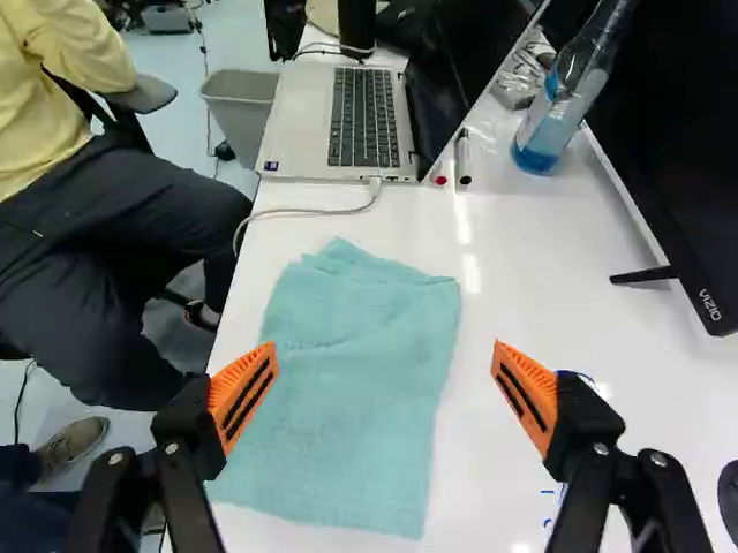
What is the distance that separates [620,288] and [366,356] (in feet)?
1.061

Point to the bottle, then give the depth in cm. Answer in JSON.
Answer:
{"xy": [554, 126], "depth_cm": 36.9}

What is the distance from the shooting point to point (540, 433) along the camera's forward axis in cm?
12.5

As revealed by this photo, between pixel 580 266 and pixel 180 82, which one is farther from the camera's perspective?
pixel 180 82

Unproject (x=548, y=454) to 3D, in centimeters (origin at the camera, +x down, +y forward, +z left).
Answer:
(7.3, 11.9, -7.4)

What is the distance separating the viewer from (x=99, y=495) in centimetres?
8.6

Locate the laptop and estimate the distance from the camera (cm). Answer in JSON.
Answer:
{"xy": [363, 121], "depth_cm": 43.7}

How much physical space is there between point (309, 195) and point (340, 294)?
0.547 feet

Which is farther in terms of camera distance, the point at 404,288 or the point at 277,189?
the point at 277,189

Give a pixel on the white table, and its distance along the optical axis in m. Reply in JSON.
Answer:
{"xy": [578, 265], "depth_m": 0.345}

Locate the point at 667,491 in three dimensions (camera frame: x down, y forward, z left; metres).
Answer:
(0.068, 0.087, -0.095)

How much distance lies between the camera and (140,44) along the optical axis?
205.6 cm

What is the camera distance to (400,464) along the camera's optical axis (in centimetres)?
21.6

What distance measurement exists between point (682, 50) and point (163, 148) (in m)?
2.015

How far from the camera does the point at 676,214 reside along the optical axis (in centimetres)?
29.6

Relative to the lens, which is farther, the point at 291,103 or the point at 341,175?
the point at 291,103

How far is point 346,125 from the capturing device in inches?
16.85

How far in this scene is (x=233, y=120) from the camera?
1234 millimetres

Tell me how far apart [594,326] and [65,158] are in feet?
3.108

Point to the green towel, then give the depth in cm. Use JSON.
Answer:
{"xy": [347, 380], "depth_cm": 22.9}

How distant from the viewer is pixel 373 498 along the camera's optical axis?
205mm
